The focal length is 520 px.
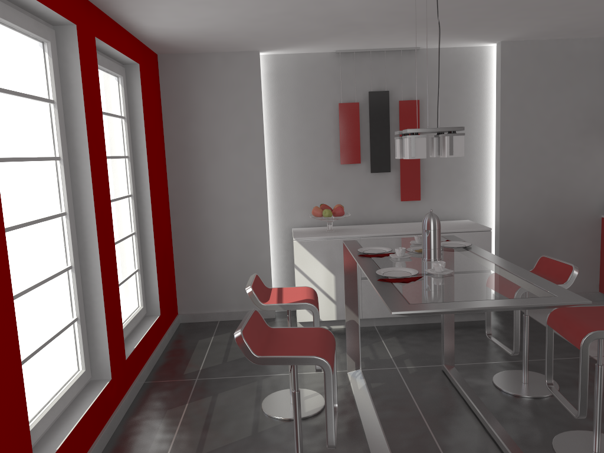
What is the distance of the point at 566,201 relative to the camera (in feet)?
17.1

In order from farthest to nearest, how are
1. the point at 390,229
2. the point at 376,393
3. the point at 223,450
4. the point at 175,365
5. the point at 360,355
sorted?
the point at 390,229 → the point at 175,365 → the point at 360,355 → the point at 376,393 → the point at 223,450

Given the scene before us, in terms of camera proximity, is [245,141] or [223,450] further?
[245,141]

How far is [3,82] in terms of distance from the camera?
2.37m

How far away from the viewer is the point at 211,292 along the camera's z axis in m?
5.22

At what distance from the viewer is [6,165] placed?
2.37 metres

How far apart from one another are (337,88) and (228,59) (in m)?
1.10

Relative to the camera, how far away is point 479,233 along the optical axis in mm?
4749

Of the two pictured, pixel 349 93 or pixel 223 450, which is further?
pixel 349 93

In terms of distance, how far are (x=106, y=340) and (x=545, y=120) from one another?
4.40 m

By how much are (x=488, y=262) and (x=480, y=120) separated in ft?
9.40

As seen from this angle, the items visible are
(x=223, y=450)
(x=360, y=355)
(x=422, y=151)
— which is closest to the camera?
(x=422, y=151)

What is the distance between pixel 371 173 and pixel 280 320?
1.74 meters

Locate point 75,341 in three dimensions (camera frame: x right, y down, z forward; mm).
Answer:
(-1311, 668, 3031)

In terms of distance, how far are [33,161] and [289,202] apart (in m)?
2.97

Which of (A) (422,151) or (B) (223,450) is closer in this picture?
(A) (422,151)

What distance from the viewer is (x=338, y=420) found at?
3.21 meters

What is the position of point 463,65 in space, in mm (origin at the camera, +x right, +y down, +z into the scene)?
(1605, -1605, 5203)

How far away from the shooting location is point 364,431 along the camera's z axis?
305cm

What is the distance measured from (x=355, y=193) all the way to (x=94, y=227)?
2.88m

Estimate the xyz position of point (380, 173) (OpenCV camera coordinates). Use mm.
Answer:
(801, -537, 5323)

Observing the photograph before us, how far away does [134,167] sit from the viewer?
4.34 meters

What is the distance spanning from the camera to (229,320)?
525cm
